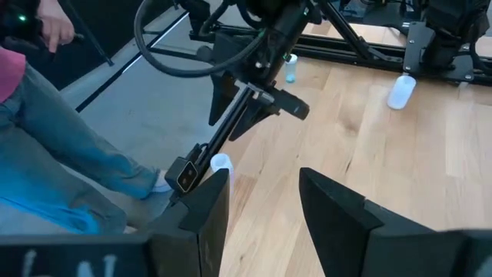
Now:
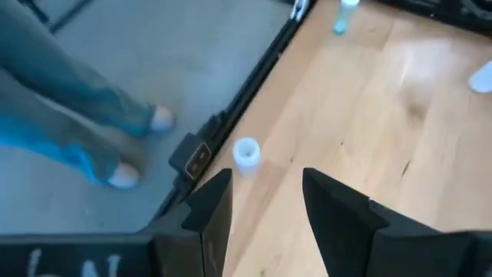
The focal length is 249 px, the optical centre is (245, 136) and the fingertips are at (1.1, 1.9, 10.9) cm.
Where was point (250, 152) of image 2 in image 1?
[224, 163]
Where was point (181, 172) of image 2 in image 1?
[174, 184]
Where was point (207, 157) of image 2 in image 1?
[195, 176]
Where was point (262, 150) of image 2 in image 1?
[237, 167]
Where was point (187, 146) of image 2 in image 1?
[178, 164]
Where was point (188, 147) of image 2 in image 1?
[179, 165]
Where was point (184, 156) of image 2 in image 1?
[176, 171]
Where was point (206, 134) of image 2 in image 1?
[193, 157]
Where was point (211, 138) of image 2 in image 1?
[197, 163]
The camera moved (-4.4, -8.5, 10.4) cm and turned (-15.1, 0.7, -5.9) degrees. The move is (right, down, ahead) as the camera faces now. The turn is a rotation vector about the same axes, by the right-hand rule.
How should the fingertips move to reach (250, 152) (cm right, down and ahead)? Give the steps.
In image 1: (224, 163)
Lens distortion: small
With the camera's turn undone = (224, 163) rotated by (15.1, -0.7, 5.9) degrees = (221, 95)
Shift in y = 95 - 152 = -57 px
Pixels from centre = 95 - 136 = -41 px
Depth = (focal length * move down - pixels from centre * move ahead) / shift = (249 * (-8.5) - (-41) * 10.4) / (-57) = (-2116.5 - (-426.4)) / (-57) = -1690.1 / (-57) = 29.7 cm
Right of the camera = (x - centre x) * depth / focal length = (250 - 245) * 29.7 / 249 = 0.6 cm
Down from the camera = (y - centre y) * depth / focal length = (152 - 136) * 29.7 / 249 = 1.9 cm
From the fingertips = (right, down, depth) - fingertips = (0.6, 1.9, 29.7) - (1.1, 1.9, 10.9) = (-0.5, 0.0, 18.8) cm
If I closed now, would that point be between the fingertips? no
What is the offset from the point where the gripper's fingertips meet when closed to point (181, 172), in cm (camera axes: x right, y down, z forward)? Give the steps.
In image 1: (174, 184)
Lens distortion: small
With the camera's turn undone = (174, 184) rotated by (15.1, -0.7, 5.9) degrees = (170, 110)
Shift in y = 110 - 172 = -62 px
Pixels from centre = 110 - 136 = -26 px
Depth = (focal length * move down - pixels from centre * move ahead) / shift = (249 * (-8.5) - (-26) * 10.4) / (-62) = (-2116.5 - (-270.4)) / (-62) = -1846.1 / (-62) = 29.8 cm
Right of the camera = (x - centre x) * depth / focal length = (181 - 245) * 29.8 / 249 = -7.7 cm
Down from the camera = (y - centre y) * depth / focal length = (172 - 136) * 29.8 / 249 = 4.3 cm
From the fingertips = (right, down, depth) - fingertips = (-7.7, 4.3, 29.8) - (1.1, 1.9, 10.9) = (-8.8, 2.4, 18.9) cm
If I closed now, would that point be between the fingertips? no
